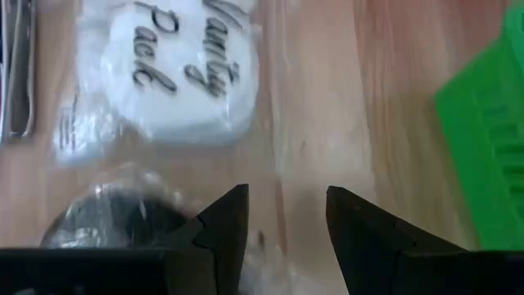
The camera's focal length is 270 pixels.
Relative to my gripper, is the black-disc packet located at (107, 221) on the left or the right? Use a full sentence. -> For alignment with the black-disc packet located at (107, 221), the direction of travel is left.
